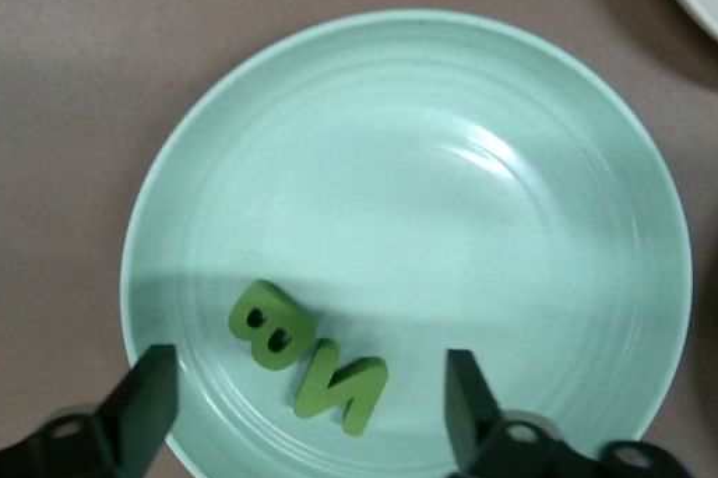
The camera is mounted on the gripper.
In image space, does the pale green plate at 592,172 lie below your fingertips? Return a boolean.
False
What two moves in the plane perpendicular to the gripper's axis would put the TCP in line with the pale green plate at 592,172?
Right: 10.0 cm, then up: 6.1 cm
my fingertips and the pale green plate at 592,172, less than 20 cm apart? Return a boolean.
True
